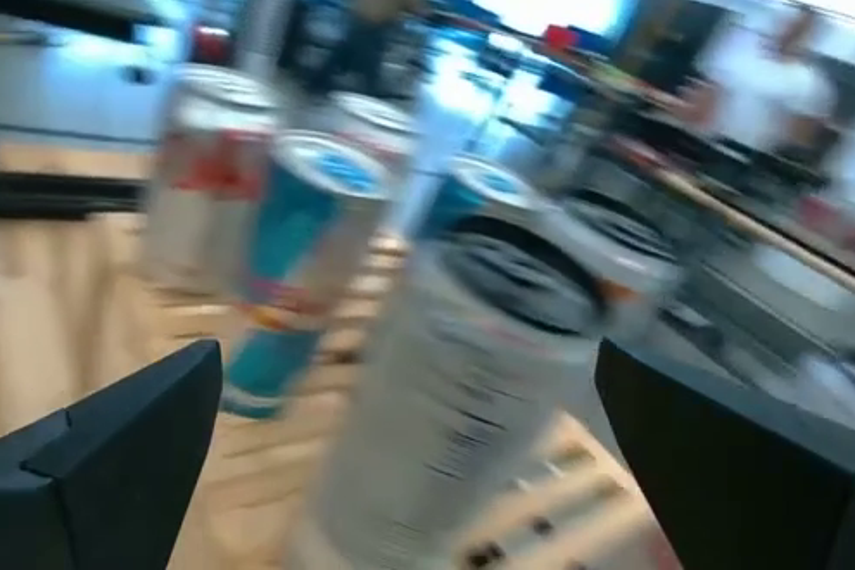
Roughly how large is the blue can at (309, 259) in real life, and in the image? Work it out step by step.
True size ≈ 13.8 cm
Opposite edges: (274, 415), (337, 139)
Size in pixels = √((337 − 274)² + (415 − 139)²) = 283 px
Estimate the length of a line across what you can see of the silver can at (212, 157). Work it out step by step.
True size ≈ 12.8 cm
Opposite edges: (181, 289), (233, 71)
Size in pixels = √((233 − 181)² + (289 − 71)²) = 224 px
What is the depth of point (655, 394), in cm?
8.8
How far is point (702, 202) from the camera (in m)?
2.642
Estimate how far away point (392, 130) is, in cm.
34.6
